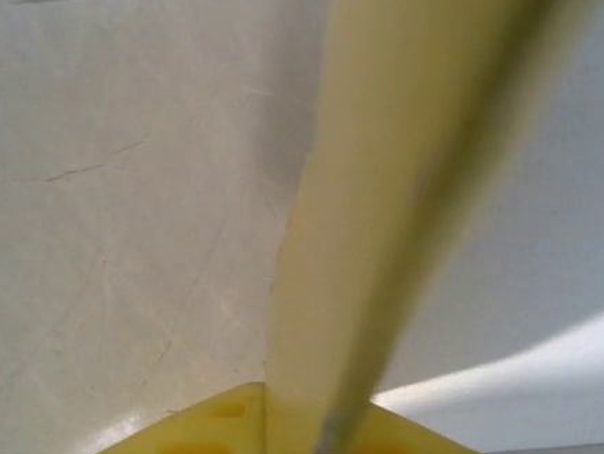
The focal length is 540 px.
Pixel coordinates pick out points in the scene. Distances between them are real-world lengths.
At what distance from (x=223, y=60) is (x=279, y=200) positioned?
0.03m

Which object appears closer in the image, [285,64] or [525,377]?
[285,64]

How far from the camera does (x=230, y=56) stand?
0.324 ft

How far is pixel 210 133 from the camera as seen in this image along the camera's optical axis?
0.325 ft

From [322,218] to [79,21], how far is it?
0.188 ft

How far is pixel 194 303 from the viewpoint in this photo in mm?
103

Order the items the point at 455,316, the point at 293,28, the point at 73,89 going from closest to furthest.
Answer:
1. the point at 73,89
2. the point at 293,28
3. the point at 455,316

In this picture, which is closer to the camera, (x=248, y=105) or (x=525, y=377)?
(x=248, y=105)

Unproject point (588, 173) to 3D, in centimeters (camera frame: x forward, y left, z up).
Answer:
(15.6, -8.1, 1.5)

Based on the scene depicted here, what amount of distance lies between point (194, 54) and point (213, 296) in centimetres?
4.5

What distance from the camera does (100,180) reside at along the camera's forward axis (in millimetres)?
90

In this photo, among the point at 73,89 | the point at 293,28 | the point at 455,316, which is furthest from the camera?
the point at 455,316

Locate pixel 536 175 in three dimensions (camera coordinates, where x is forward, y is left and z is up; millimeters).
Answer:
(147, -63, 14)

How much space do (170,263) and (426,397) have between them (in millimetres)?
80

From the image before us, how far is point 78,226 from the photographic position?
0.291 ft

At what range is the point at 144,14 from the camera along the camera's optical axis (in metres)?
0.09

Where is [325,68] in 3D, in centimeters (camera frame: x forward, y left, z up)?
(10.9, -0.5, 3.2)

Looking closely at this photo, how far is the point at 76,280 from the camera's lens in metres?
0.09

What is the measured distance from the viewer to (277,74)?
4.12 inches

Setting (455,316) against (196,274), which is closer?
(196,274)

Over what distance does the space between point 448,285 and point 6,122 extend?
10.5 cm

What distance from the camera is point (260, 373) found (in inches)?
4.47
